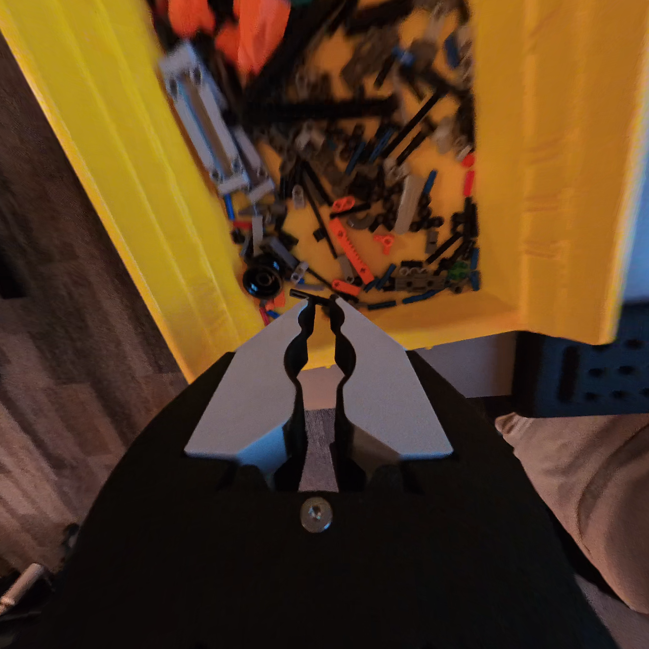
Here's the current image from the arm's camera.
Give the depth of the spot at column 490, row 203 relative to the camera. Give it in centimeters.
Roughly 18.1 cm from the viewpoint.

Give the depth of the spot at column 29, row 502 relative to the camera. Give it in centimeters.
Roughly 159.2 cm from the viewpoint.

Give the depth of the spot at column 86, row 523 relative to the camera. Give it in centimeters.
Roughly 5.3 cm from the viewpoint.

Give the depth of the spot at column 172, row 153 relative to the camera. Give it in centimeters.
Roughly 16.6 cm from the viewpoint.

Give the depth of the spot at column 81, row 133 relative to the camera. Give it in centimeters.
Roughly 11.6 cm from the viewpoint.

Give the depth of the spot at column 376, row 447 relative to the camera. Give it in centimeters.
Roughly 6.6 cm from the viewpoint.

